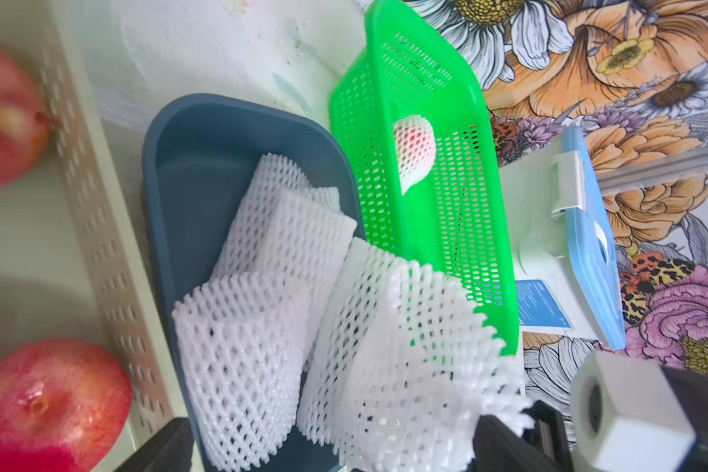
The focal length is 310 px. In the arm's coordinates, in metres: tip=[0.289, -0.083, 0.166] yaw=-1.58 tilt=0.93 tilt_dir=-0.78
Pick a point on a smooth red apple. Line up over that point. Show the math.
Smooth red apple: at (42, 416)
Spot straight below the gripper: (234, 392)
Error right in the image ≈ -0.068 m
Error up in the image ≈ -0.005 m
Image right, in the arm's axes = (cos(yaw), sin(yaw)) = (cos(-1.58), sin(-1.58)) = (-0.009, -1.000)
Image up, in the arm's axes = (-sin(yaw), cos(yaw)) = (1.000, -0.009)
Move = error right × image right + error up × image up = -0.068 × (-0.009, -1.000) + (-0.005) × (1.000, -0.009) = (-0.004, 0.068) m
Goal = tip + move = (0.289, -0.083) + (-0.004, 0.068) = (0.285, -0.015) m
Length of the move = √((-0.004)² + 0.068²) = 0.068 m
Lined up before the move (within 0.02 m)? 0.068 ≥ 0.02, so no
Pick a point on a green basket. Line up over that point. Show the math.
Green basket: at (442, 225)
Spot straight below the gripper: (234, 392)
Error right in the image ≈ 0.366 m
Error up in the image ≈ 0.160 m
Image right, in the arm's axes = (cos(yaw), sin(yaw)) = (cos(-1.58), sin(-1.58)) = (-0.009, -1.000)
Image up, in the arm's axes = (-sin(yaw), cos(yaw)) = (1.000, -0.009)
Move = error right × image right + error up × image up = 0.366 × (-0.009, -1.000) + 0.160 × (1.000, -0.009) = (0.157, -0.367) m
Goal = tip + move = (0.289, -0.083) + (0.157, -0.367) = (0.446, -0.450) m
Length of the move = √(0.157² + (-0.367)²) = 0.399 m
Lined up before the move (within 0.02 m)? 0.399 ≥ 0.02, so no
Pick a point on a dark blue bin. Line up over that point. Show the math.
Dark blue bin: at (208, 134)
Spot straight below the gripper: (234, 392)
Error right in the image ≈ 0.002 m
Error up in the image ≈ 0.153 m
Image right, in the arm's axes = (cos(yaw), sin(yaw)) = (cos(-1.58), sin(-1.58)) = (-0.009, -1.000)
Image up, in the arm's axes = (-sin(yaw), cos(yaw)) = (1.000, -0.009)
Move = error right × image right + error up × image up = 0.002 × (-0.009, -1.000) + 0.153 × (1.000, -0.009) = (0.153, -0.003) m
Goal = tip + move = (0.289, -0.083) + (0.153, -0.003) = (0.442, -0.086) m
Length of the move = √(0.153² + (-0.003)²) = 0.153 m
Lined up before the move (within 0.02 m)? 0.153 ≥ 0.02, so no
